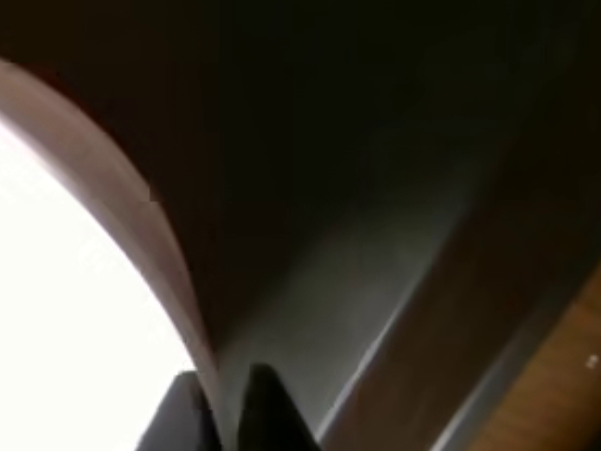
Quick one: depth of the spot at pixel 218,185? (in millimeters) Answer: Around 116 mm.
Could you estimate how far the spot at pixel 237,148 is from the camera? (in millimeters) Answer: Around 114 mm.
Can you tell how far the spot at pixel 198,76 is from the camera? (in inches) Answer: Around 4.3 in.
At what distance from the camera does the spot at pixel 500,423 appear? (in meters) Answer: Around 0.136 m.
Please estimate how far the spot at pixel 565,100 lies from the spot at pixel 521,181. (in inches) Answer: Around 0.6 in.
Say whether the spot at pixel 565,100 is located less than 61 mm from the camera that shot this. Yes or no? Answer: No.
